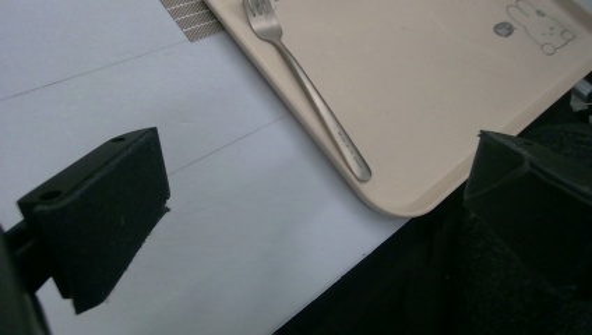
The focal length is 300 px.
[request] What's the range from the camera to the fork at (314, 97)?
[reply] Looks like 8.8 inches.
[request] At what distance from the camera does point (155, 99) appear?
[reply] Somewhere near 7.9 inches.
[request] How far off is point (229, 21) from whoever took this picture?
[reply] 9.2 inches.
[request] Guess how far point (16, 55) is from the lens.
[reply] That's 7.6 inches.
